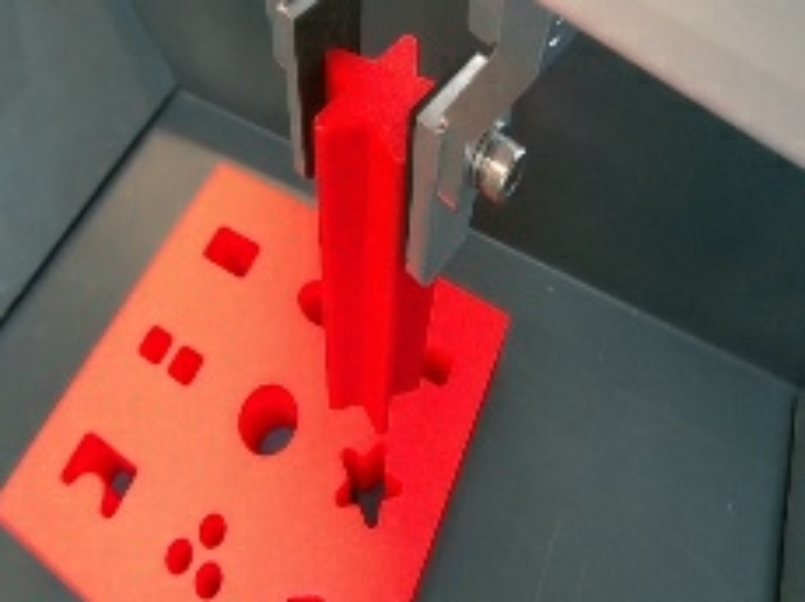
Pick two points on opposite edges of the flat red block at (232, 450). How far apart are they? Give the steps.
Actual size ≈ 22.7 cm
Edges: (84, 365), (425, 560)
Size in pixels = √((425 - 84)² + (560 - 365)²) = 393 px
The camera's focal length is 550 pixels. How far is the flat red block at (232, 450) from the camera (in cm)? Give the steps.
Depth = focal length × actual size / size in pixels = 550 × 22.7 / 393 = 31.8 cm
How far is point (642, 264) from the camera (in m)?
0.378
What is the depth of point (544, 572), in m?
0.328
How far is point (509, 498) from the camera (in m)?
0.348
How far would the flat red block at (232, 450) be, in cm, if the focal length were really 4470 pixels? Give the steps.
Depth = focal length × actual size / size in pixels = 4470 × 22.7 / 393 = 258.2 cm
